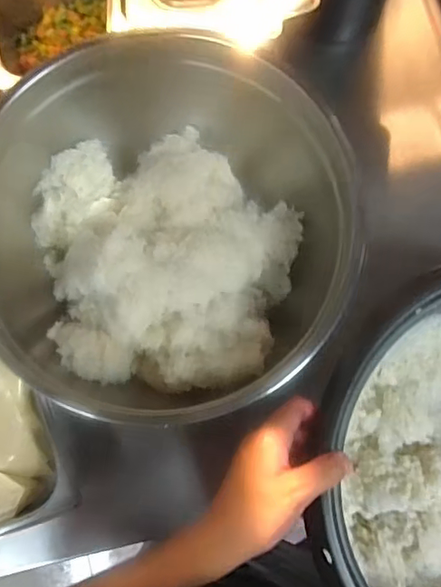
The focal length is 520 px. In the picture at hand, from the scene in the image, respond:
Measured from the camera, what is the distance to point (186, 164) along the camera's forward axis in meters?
0.543

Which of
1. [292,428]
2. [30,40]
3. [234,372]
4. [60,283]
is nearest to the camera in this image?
[292,428]

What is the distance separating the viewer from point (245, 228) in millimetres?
541

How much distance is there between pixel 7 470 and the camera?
1.712 ft

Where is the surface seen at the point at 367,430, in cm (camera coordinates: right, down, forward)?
(15.4, 14.7, 55.5)

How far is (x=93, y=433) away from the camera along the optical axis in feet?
1.911

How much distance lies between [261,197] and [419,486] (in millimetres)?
344

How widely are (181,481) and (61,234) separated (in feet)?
1.023

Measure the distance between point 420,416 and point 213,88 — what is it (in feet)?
1.381

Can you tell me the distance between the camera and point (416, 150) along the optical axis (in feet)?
2.175

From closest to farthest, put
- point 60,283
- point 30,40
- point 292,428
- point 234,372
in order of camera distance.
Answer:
point 292,428 < point 234,372 < point 60,283 < point 30,40

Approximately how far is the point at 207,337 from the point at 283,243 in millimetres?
132

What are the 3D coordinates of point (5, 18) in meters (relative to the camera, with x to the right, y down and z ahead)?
(-0.262, -0.329, 0.649)

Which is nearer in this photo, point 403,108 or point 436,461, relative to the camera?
point 436,461

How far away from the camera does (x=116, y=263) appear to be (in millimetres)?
503

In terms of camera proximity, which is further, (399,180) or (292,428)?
(399,180)

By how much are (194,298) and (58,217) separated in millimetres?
190

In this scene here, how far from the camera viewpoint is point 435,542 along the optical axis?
49.8cm

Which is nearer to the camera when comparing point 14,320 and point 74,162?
point 14,320

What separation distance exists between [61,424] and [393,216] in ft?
1.496

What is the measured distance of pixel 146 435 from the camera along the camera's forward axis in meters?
0.579

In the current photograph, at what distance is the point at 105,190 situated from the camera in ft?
1.921

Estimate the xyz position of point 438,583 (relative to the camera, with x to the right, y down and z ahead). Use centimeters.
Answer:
(22.4, 30.1, 52.8)
